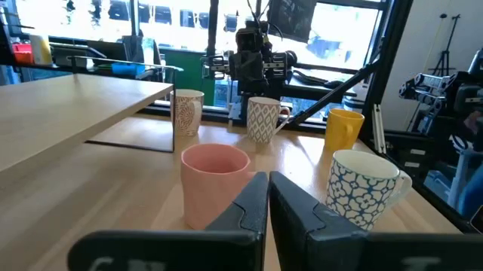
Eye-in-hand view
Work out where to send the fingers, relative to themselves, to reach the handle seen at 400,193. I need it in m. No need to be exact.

Using the gripper's own axes, the move from the fingertips to the handle seen at 400,193 is 0.19 meters right, 0.11 meters down and 0.17 meters forward.

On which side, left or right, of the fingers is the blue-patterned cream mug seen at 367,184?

Measured against the claw, the blue-patterned cream mug seen at 367,184 lies right.

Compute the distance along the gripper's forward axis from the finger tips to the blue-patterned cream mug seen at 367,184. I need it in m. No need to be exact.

Looking down the gripper's axis, the fingertips are behind the blue-patterned cream mug seen at 367,184 by 0.17 meters.

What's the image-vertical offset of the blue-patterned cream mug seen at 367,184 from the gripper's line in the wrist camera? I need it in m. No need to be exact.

In the wrist view, the vertical jog that puts the tool tip in line with the blue-patterned cream mug seen at 367,184 is 0.10 meters down.

